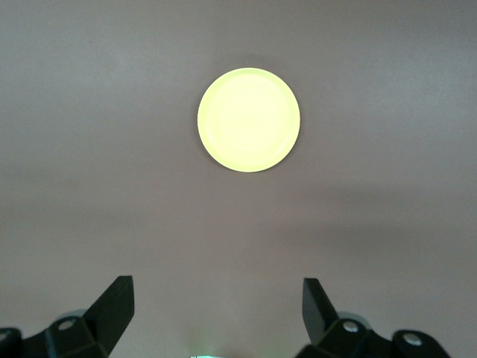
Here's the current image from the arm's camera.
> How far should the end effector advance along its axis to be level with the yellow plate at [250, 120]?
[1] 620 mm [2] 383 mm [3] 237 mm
[2]
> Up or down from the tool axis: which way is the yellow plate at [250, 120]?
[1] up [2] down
[1]
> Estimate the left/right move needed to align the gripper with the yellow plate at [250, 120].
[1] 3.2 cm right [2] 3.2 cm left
[1]
